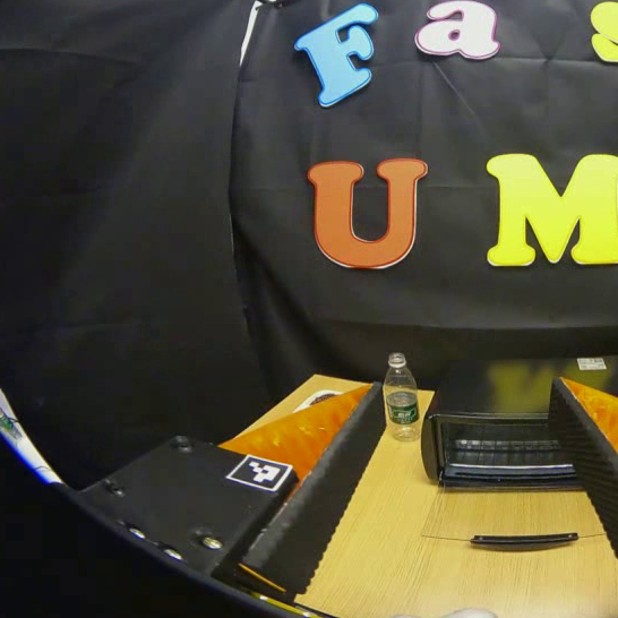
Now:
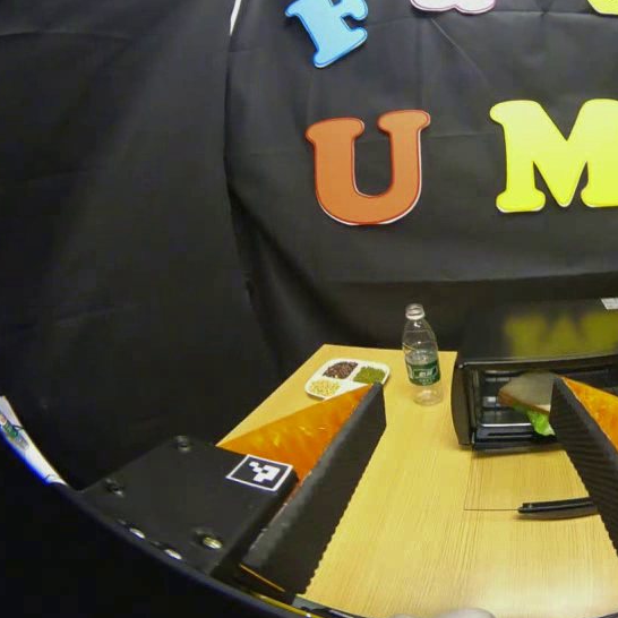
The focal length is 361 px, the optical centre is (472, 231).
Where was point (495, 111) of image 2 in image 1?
[492, 164]
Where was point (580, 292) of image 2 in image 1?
[559, 349]
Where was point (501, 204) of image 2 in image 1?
[492, 257]
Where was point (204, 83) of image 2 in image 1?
[212, 115]
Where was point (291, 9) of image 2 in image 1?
[300, 43]
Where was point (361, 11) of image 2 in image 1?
[367, 51]
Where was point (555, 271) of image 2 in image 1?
[540, 322]
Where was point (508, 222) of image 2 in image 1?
[498, 274]
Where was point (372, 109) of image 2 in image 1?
[373, 155]
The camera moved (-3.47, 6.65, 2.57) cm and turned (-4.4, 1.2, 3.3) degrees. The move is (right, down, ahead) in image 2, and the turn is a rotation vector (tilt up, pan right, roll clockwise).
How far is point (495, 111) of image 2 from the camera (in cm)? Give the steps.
In image 1: (492, 164)
Lens distortion: too large to triangulate
Depth ≈ 79.1 cm
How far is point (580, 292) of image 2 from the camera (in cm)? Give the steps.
In image 1: (559, 349)
Lens distortion: too large to triangulate
Depth ≈ 78.3 cm
